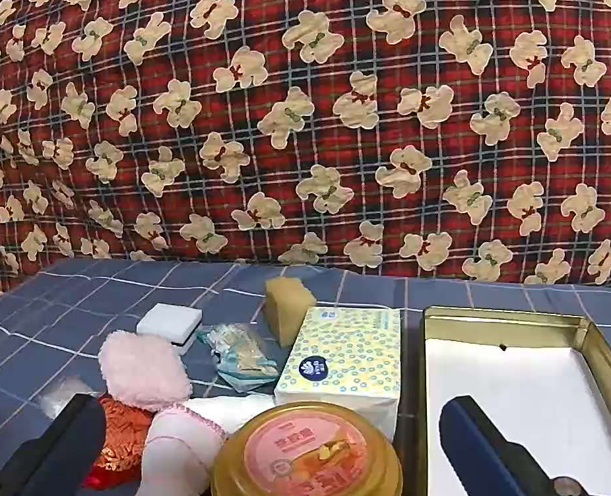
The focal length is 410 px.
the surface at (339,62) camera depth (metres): 0.478
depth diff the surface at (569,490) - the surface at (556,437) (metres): -0.205
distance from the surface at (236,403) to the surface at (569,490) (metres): 0.271
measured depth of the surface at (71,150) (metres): 0.588
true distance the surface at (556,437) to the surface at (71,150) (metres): 0.758
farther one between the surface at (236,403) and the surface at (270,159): surface at (270,159)
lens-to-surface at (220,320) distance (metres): 0.475
